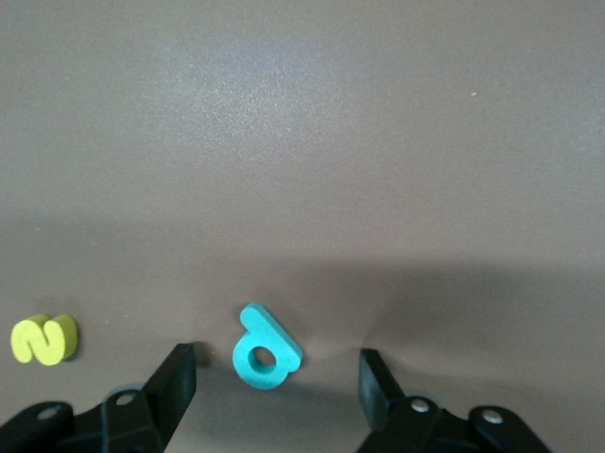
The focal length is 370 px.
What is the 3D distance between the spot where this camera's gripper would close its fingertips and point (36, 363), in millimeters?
111

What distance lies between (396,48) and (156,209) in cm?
11.5

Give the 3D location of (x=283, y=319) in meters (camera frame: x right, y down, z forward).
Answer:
(-0.009, 0.038, 0.151)

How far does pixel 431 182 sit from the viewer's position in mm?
140

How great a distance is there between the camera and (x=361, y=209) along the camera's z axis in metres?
0.144

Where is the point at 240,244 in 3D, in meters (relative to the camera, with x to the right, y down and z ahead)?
(-0.026, 0.007, 0.150)

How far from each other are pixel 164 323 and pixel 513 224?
147mm

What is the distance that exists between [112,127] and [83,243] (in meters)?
0.051

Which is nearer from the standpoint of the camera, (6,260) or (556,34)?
(556,34)

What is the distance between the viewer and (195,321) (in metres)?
0.155

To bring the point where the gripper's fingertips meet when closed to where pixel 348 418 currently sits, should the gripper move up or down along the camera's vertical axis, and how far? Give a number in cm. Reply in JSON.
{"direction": "down", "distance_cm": 2.0}

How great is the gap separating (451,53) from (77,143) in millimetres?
155

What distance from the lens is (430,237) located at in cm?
14.2

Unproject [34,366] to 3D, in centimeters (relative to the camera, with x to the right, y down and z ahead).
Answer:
(-12.3, 6.3, 16.5)

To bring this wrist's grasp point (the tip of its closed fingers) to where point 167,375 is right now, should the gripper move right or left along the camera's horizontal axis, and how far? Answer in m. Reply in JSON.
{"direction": "left", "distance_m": 0.037}

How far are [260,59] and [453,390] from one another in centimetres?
15.2

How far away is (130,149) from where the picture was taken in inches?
5.96

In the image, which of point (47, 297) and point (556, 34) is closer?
point (556, 34)

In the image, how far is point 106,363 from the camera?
0.161 meters

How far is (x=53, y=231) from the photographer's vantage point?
158 mm

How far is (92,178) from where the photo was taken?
15.4 cm

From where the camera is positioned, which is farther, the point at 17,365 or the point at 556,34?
the point at 17,365

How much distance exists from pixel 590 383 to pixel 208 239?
0.526 feet

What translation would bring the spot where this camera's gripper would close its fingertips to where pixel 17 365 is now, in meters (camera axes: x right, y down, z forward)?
(-0.121, 0.003, 0.002)

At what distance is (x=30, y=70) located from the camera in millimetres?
153
